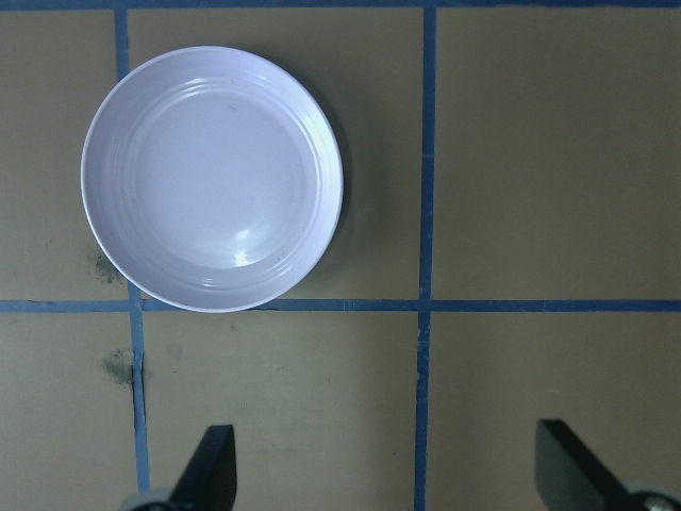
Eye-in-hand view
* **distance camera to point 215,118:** 0.391 metres
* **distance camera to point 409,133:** 0.394 metres
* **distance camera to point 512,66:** 0.387 metres
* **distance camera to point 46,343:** 0.417 metres
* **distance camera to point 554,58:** 0.386 metres
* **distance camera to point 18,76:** 0.393 metres
